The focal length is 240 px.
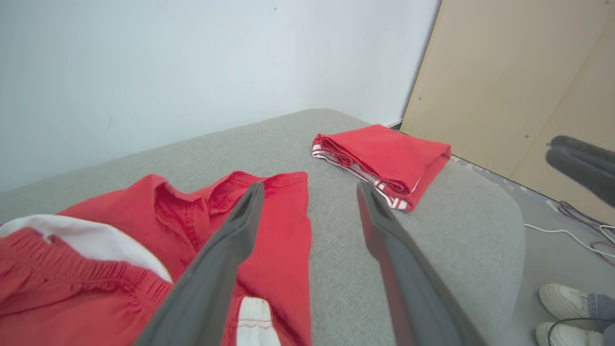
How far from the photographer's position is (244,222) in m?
0.084

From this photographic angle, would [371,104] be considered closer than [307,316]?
No

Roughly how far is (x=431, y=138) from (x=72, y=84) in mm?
1395

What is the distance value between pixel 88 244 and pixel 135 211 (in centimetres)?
3.8

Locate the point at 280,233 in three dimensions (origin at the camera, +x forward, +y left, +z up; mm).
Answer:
(226, 26, -49)

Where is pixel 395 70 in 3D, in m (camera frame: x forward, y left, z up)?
(1.041, -0.399, 0.513)

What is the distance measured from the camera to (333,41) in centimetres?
70.5

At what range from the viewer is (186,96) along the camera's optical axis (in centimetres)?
49.2

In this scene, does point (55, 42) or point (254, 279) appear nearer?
point (254, 279)

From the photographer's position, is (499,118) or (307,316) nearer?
(307,316)

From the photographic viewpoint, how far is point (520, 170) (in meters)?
1.038

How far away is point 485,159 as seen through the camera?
1.116 meters

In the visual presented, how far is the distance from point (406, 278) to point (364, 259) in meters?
0.181

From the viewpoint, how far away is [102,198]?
185 millimetres

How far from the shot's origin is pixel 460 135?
1.156 metres

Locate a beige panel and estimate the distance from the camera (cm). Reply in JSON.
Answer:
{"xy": [504, 72], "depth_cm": 94.5}

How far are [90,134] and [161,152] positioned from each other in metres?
0.197

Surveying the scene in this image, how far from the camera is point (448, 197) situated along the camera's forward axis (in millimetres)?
343
